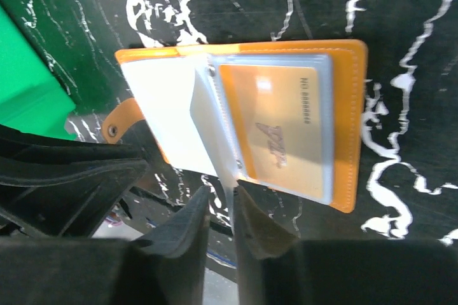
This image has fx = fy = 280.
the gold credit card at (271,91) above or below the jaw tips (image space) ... above
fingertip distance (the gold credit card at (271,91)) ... 6 cm
